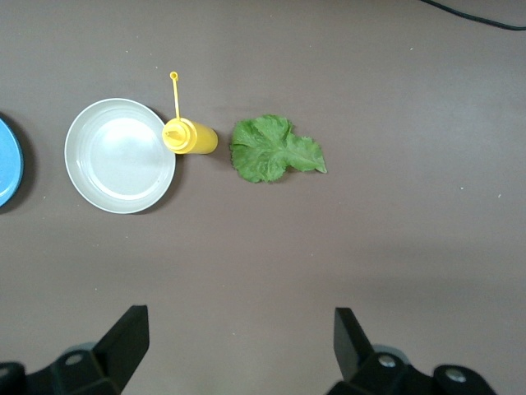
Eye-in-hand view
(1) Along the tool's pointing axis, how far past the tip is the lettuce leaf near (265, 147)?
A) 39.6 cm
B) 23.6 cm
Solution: A) 39.6 cm
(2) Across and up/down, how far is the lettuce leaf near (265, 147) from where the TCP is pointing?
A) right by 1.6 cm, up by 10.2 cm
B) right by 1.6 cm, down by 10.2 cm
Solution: A) right by 1.6 cm, up by 10.2 cm
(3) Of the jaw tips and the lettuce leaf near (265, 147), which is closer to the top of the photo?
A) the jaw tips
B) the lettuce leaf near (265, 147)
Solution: B) the lettuce leaf near (265, 147)
